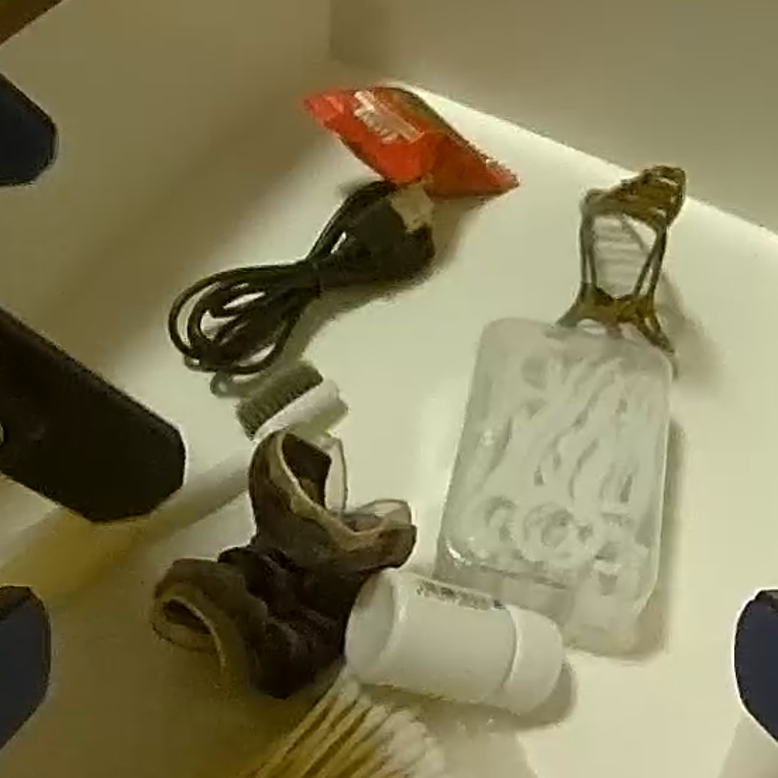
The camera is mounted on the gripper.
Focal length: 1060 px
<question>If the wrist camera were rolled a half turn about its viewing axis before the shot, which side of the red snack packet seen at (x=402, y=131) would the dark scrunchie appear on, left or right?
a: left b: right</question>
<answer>b</answer>
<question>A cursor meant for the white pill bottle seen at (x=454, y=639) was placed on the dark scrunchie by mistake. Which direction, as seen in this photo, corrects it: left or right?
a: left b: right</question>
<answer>b</answer>
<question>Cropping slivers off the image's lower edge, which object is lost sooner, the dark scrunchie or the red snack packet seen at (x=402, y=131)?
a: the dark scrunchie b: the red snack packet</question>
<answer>a</answer>
